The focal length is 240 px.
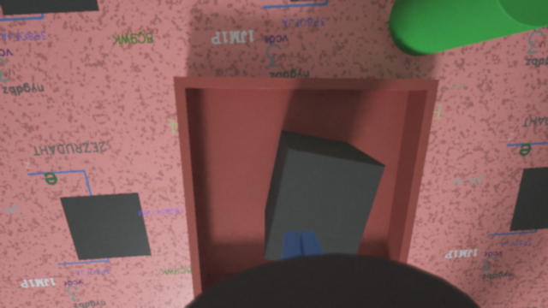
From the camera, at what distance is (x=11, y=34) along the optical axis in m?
0.171

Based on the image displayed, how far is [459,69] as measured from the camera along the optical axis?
18.8 cm

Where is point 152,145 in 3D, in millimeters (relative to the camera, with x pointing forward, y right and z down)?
(195, -100, -7)

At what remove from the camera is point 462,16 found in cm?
11.8

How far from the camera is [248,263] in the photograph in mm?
223

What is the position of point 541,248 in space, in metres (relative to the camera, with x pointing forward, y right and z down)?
(0.233, 0.264, 0.092)

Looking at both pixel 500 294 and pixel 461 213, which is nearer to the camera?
pixel 461 213

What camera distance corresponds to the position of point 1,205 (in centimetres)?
20.3

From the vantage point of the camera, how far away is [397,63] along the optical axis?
0.185 meters

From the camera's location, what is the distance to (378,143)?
198 millimetres

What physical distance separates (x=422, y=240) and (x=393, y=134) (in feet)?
0.366

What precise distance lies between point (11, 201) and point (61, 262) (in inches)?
2.68

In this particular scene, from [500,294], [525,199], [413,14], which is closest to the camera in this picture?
[413,14]

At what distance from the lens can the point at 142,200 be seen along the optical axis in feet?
0.678

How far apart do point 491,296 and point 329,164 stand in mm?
268

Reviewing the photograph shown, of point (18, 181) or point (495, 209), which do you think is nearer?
point (18, 181)

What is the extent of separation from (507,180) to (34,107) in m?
0.404
